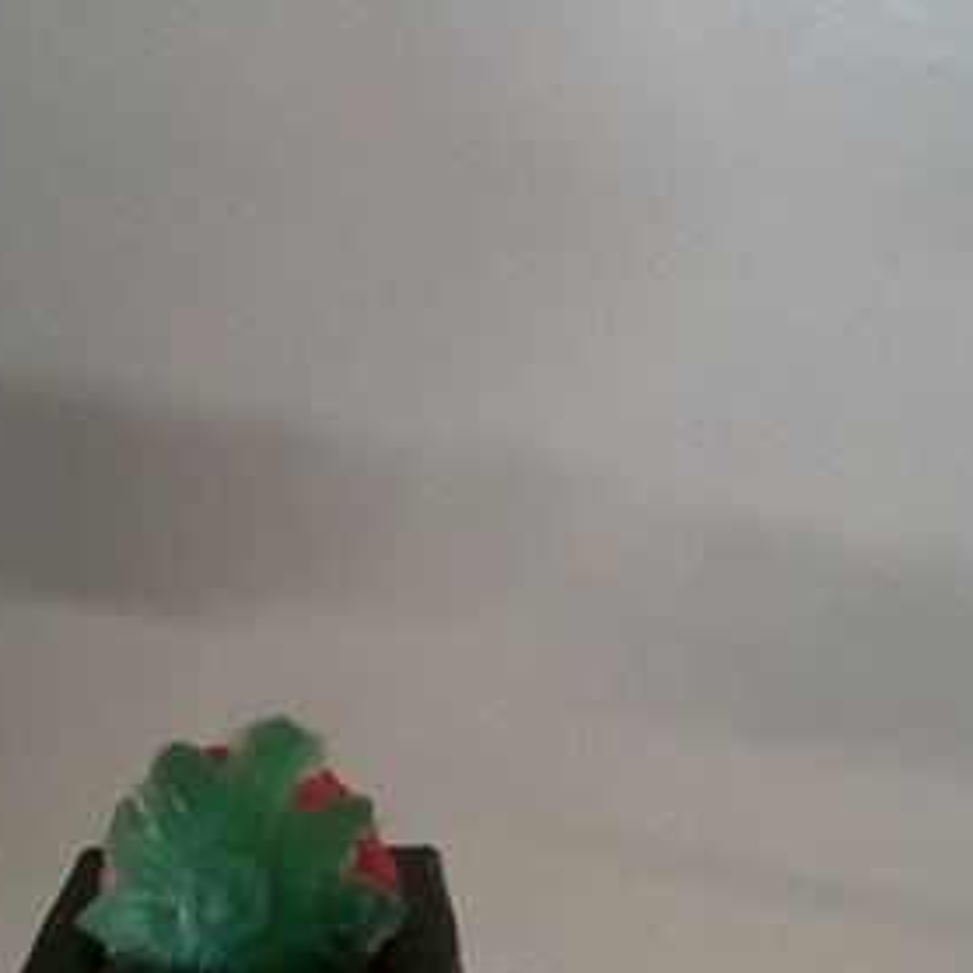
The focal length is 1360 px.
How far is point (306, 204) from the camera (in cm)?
23.0
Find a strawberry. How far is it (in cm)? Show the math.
Position in the image: (243, 911)
Edges: (105, 949), (375, 833)
Size in the image = √((375 − 105)² + (949 − 833)²) = 294 px
Actual size ≈ 2.9 cm
Distance = focal length × actual size / size in the image = 1360 × 2.9 / 294 = 13.4 cm
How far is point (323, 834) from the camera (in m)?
0.138
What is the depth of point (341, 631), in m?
0.260
